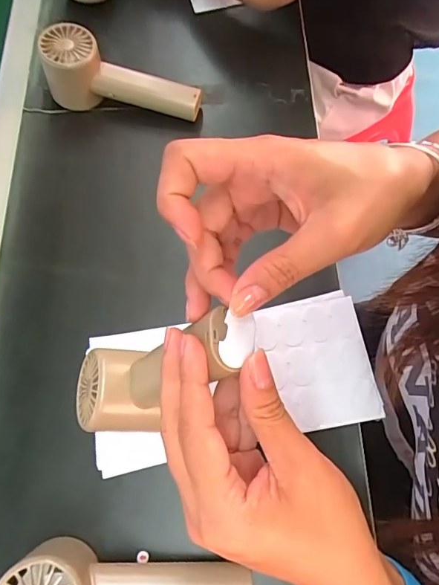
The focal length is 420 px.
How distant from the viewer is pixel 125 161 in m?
0.432

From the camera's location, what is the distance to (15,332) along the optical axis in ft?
1.190

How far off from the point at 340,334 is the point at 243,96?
273 millimetres

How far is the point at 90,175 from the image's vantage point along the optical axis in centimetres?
42.0

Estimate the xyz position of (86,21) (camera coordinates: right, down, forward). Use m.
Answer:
(-0.153, -0.313, 0.488)

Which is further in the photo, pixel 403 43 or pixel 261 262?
pixel 403 43

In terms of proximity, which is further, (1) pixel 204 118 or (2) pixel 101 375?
(1) pixel 204 118

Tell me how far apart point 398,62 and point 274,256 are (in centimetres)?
61.2

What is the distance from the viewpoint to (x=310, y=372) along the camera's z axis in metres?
0.341

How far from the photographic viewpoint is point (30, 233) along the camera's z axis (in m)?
0.392

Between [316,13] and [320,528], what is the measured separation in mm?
519

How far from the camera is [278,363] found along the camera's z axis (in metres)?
0.343

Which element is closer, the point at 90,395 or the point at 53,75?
the point at 90,395

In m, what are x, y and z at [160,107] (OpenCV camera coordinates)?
(-0.059, -0.187, 0.429)

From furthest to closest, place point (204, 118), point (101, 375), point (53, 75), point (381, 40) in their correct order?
point (381, 40), point (204, 118), point (53, 75), point (101, 375)

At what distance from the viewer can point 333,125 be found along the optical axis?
0.656m

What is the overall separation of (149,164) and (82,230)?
99mm

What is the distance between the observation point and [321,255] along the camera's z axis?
184mm

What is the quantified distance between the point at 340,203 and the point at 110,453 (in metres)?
0.252

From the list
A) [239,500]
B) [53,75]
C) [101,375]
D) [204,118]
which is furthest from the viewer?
[204,118]

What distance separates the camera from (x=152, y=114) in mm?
436

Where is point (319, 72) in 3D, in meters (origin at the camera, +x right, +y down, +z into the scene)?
(0.143, -0.315, 0.605)
